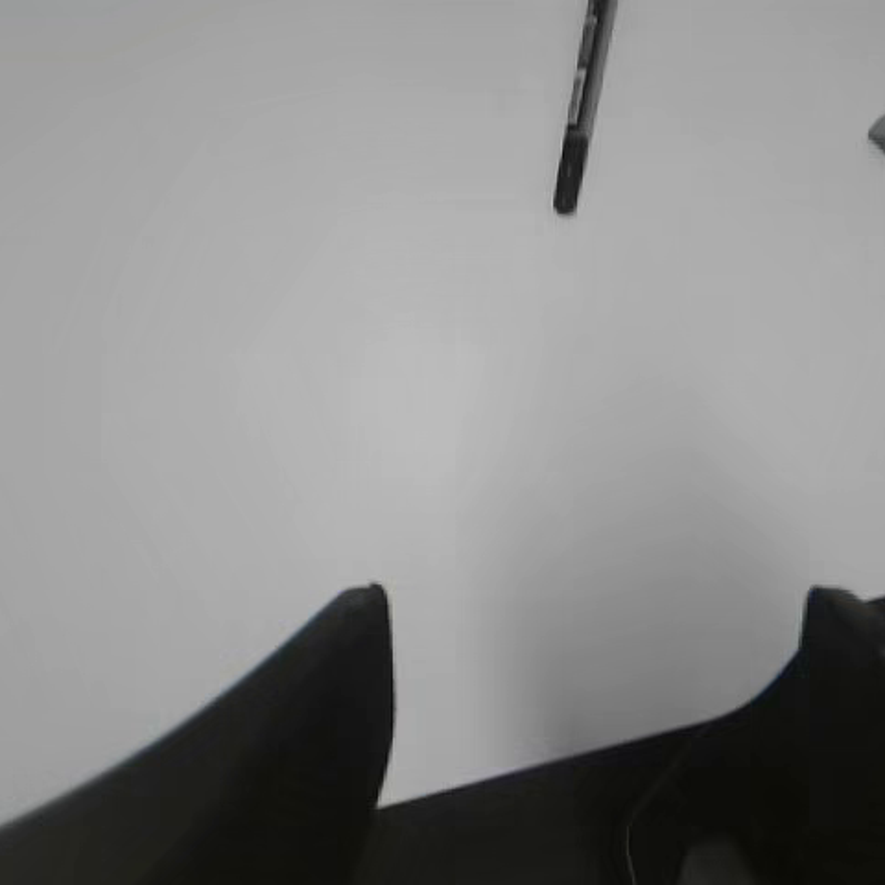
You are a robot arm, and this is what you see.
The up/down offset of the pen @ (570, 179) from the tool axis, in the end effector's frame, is 4cm up.
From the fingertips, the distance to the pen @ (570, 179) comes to 24cm.
